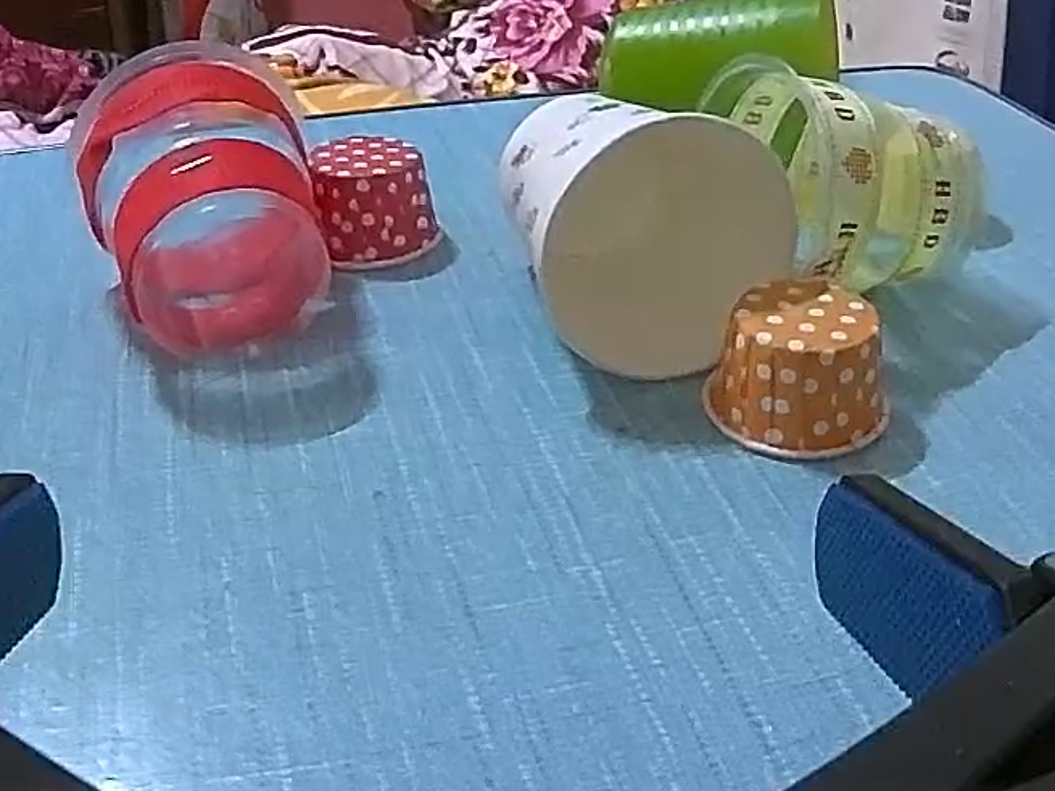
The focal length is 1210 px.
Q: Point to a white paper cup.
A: (637, 236)
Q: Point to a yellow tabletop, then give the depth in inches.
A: I don't see a yellow tabletop.
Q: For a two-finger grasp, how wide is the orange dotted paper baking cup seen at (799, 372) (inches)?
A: 1.7 inches wide.
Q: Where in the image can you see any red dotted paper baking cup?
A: (376, 203)
